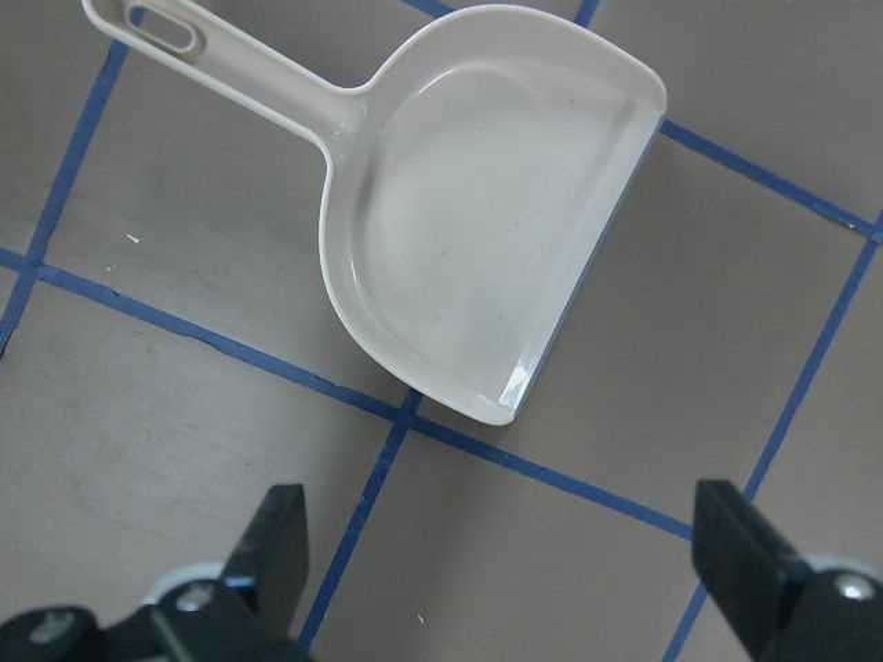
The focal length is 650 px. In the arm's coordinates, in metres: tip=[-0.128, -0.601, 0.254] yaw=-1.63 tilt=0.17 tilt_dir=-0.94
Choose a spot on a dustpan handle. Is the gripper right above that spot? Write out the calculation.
Dustpan handle: at (218, 55)
Going straight down, the gripper lands at: (427, 353)
Error right in the image ≈ -0.101 m
Error up in the image ≈ 0.156 m
Image right, in the arm's axes = (cos(yaw), sin(yaw)) = (cos(-1.63), sin(-1.63)) = (-0.059, -0.998)
Image up, in the arm's axes = (-sin(yaw), cos(yaw)) = (0.998, -0.059)
Move = error right · image right + error up · image up = -0.101 · (-0.059, -0.998) + 0.156 · (0.998, -0.059) = (0.162, 0.092) m
New position = tip + move = (-0.128, -0.601) + (0.162, 0.092) = (0.034, -0.509) m
Distance to move = √(0.162² + 0.092²) = 0.186 m
Lined up (within 0.02 m)? 0.186 ≥ 0.02, so no
